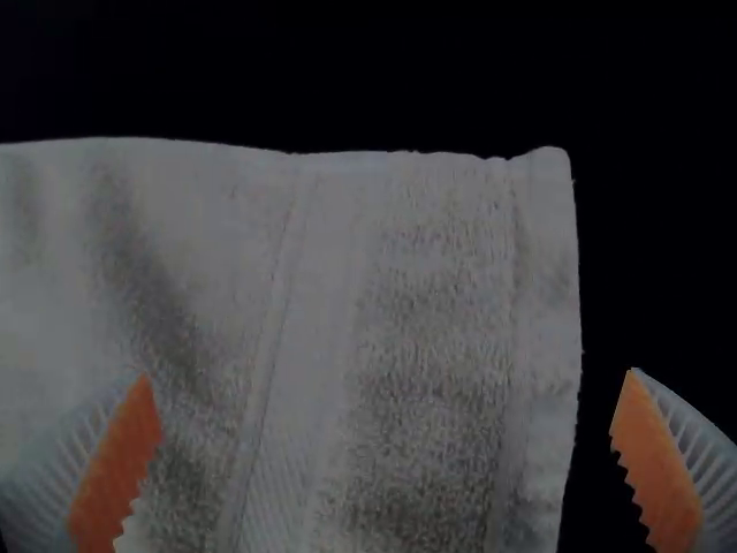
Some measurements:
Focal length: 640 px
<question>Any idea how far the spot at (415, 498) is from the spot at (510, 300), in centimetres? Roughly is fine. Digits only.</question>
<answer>6</answer>
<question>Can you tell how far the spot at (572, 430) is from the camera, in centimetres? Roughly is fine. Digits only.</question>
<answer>15</answer>
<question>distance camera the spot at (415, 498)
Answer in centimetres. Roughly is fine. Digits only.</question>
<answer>15</answer>
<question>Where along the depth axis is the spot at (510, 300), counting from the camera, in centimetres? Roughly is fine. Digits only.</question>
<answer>17</answer>
